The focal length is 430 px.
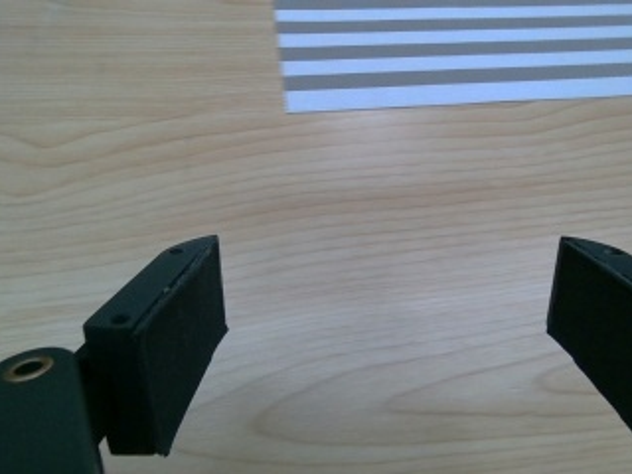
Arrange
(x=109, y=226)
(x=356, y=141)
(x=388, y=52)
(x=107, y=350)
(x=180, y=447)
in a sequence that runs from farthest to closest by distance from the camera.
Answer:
(x=388, y=52), (x=356, y=141), (x=109, y=226), (x=180, y=447), (x=107, y=350)

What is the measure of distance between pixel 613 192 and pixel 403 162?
0.092 m

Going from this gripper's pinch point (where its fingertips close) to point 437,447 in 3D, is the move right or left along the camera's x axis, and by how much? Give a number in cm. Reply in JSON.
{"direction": "right", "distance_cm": 1.8}

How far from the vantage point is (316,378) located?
0.444ft

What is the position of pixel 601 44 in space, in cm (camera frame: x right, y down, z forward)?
(16.2, -11.0, 23.0)

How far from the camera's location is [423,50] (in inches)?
8.77

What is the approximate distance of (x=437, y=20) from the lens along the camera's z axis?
0.778 ft

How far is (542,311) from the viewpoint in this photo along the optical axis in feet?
0.481

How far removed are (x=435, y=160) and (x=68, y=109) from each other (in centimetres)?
16.3

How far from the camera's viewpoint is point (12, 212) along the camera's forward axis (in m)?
0.168

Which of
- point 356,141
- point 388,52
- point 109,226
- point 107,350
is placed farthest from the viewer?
point 388,52

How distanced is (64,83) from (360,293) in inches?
6.62

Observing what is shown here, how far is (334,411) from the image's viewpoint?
0.427 feet

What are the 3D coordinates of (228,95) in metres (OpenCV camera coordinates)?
(-0.040, -0.066, 0.202)

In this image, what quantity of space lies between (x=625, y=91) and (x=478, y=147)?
9.6cm

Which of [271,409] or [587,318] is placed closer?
[587,318]

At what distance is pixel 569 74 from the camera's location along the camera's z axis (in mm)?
216

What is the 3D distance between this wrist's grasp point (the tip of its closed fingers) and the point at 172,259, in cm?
5.3

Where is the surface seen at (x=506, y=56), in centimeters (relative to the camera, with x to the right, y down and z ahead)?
(10.3, -9.7, 22.2)

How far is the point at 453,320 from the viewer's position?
14.5 centimetres

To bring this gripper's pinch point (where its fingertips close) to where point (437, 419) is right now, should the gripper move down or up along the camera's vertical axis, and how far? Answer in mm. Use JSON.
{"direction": "down", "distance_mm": 49}

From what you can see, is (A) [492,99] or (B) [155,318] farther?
(A) [492,99]

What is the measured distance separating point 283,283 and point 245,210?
0.115 ft

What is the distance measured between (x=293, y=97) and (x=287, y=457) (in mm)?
151

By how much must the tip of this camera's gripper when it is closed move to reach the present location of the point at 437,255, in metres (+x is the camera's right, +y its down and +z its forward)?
(0.027, 0.000, 0.046)

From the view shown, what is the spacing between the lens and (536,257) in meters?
0.158
